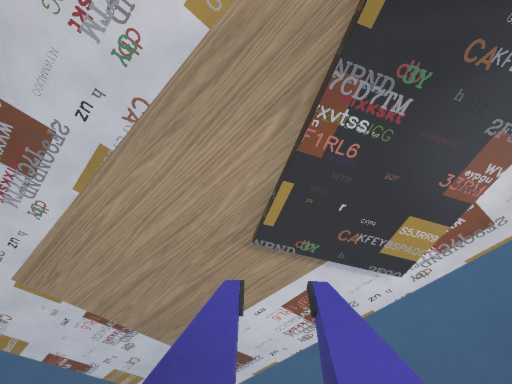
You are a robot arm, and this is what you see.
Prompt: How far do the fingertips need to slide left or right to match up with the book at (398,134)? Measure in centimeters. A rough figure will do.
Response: Right 9 centimeters.

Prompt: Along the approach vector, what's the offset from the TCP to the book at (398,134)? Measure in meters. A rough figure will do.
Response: 0.11 meters.

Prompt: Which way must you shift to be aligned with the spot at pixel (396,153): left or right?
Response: Right.

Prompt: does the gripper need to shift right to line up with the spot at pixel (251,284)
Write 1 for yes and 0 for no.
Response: 0

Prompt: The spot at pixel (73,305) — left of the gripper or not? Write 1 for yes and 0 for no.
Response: 1

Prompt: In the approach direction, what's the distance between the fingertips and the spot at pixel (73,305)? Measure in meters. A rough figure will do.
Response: 0.12 meters.

